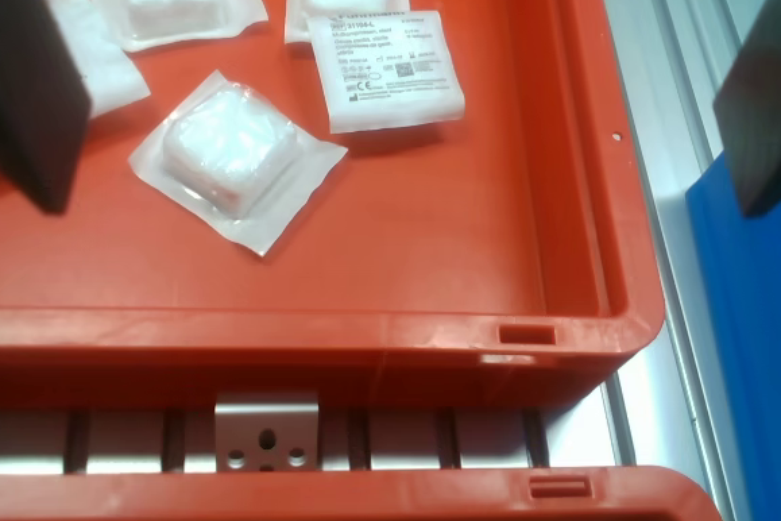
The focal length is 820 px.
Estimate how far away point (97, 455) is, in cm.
34.6
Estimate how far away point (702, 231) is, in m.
0.430
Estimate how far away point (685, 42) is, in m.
0.497
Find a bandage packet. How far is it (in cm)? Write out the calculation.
Location: (224, 155)
Edges: (196, 215), (272, 105)
Size in the image = sqrt((272 - 196)^2 + (215 - 105)^2) = 134 px
Physical size: about 6.5 cm
Depth = focal length * physical size / size in the image = 820 * 6.5 / 134 = 39.8 cm
